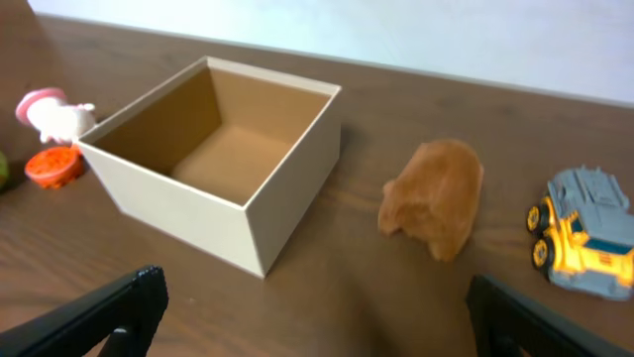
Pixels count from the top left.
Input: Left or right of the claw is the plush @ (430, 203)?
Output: Right.
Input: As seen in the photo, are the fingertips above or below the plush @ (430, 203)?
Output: Below.
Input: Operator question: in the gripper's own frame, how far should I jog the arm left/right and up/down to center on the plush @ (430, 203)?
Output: Right 99 millimeters, then down 64 millimeters.
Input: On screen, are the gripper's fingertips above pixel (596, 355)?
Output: Yes.
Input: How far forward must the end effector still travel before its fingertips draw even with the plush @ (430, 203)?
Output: Approximately 170 millimeters.
